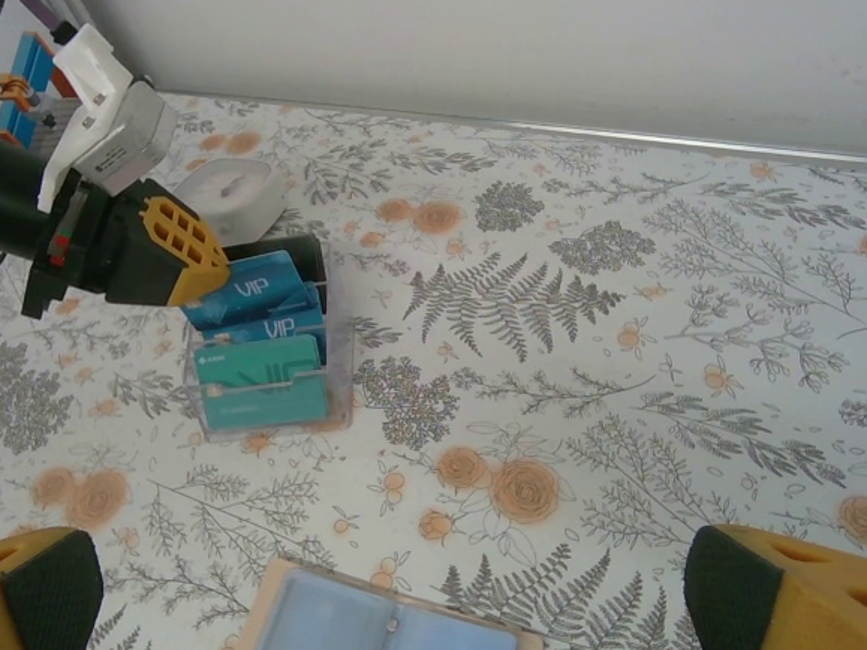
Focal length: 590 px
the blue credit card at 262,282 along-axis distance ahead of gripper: 28.9cm.
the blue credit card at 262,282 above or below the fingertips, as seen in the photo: Above.
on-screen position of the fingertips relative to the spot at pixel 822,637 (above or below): Above.
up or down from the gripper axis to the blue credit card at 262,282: Down.
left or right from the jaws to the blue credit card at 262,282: Left.
